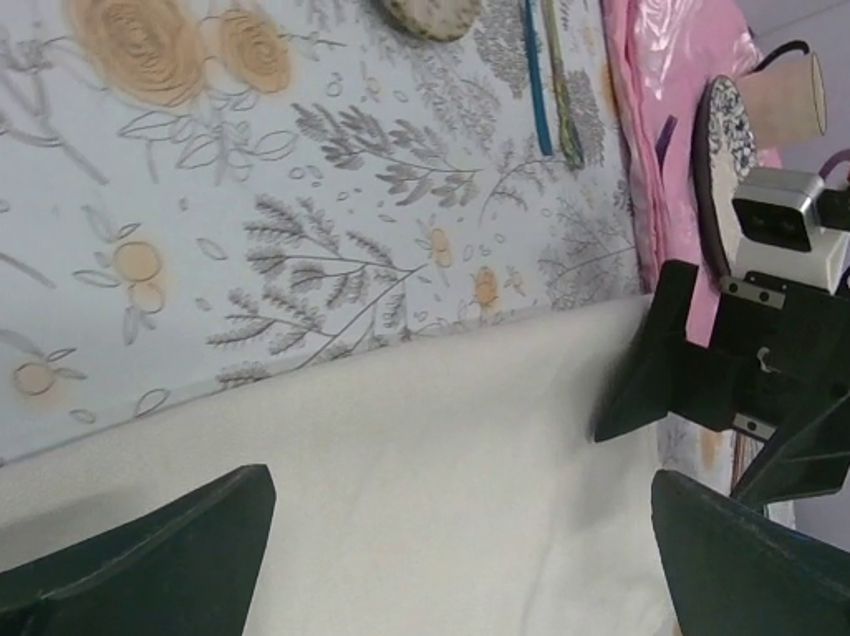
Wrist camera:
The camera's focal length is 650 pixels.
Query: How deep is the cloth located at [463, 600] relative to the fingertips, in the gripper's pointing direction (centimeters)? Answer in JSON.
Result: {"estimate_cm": 3.5}
